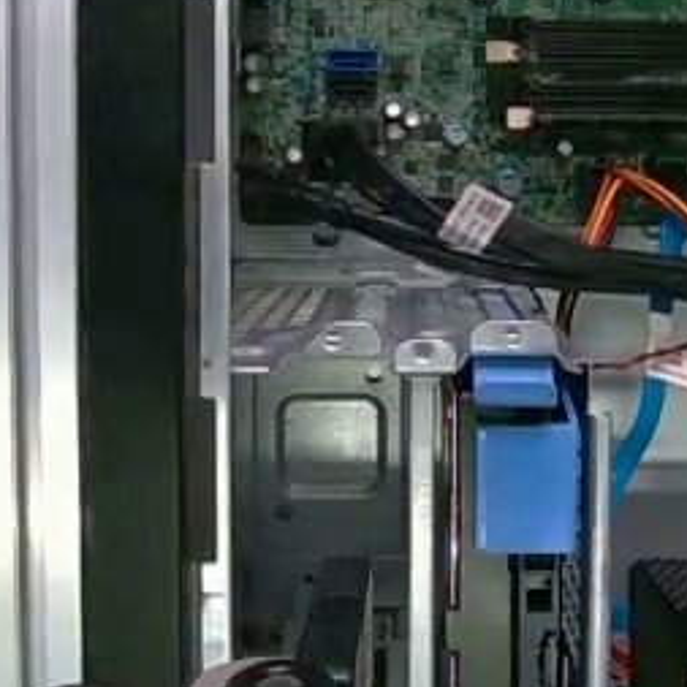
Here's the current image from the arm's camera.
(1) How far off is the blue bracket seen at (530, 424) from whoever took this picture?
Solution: 22.0 centimetres
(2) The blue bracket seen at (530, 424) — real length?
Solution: 4.0 centimetres
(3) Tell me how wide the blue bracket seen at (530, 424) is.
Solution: 2.1 centimetres
